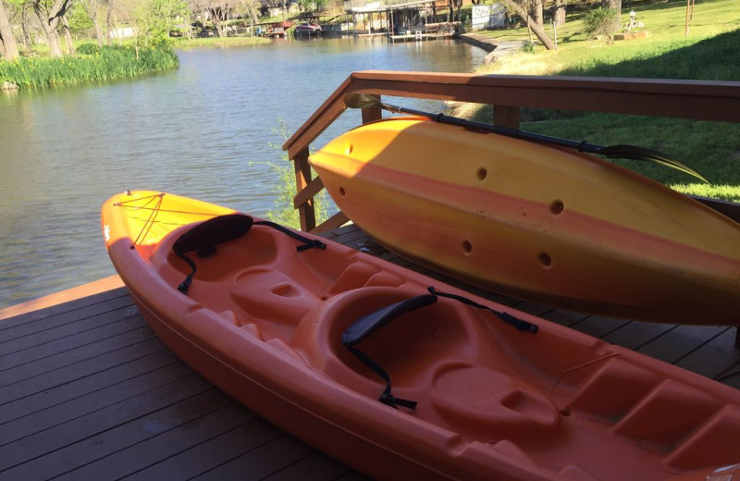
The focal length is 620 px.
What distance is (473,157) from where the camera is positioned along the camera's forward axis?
9.66 ft

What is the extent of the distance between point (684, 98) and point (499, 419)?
4.12 feet

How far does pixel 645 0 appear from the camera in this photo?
104ft

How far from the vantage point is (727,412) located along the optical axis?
171cm

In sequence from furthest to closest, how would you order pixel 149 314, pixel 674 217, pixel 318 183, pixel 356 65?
pixel 356 65 → pixel 318 183 → pixel 149 314 → pixel 674 217

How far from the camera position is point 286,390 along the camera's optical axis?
2027 mm

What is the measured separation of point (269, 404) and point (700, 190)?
504cm

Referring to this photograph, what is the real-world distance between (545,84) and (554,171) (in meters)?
0.37

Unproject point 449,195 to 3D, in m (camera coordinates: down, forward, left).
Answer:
(-0.21, 2.99, -0.38)

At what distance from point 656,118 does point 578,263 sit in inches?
318

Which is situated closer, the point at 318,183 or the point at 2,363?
the point at 2,363

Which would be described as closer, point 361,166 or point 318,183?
point 361,166

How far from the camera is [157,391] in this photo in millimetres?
2543

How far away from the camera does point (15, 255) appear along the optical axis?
9156 millimetres

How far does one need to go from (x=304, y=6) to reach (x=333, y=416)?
74546mm

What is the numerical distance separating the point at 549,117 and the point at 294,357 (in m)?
9.83

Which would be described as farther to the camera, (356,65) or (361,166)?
(356,65)

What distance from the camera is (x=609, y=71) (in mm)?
12469

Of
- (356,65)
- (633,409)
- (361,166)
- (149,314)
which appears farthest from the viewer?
(356,65)

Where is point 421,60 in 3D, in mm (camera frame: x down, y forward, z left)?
(-8200, 28422, -2340)

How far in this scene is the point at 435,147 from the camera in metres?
3.14

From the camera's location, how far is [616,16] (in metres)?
20.2

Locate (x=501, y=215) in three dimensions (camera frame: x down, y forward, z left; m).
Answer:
(-0.11, 2.74, -0.58)
